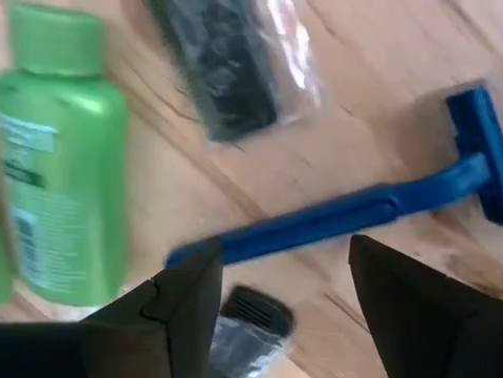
**Question:** If a caption for this image read 'the wrapped black comb at [222, 63] is on the left, the blue razor at [358, 210] is on the right', would the caption contain an error?
**Answer:** no

**Question:** Pushing the wrapped black comb at [222, 63] away from the blue razor at [358, 210]: left or right, camera view?
**Answer:** left

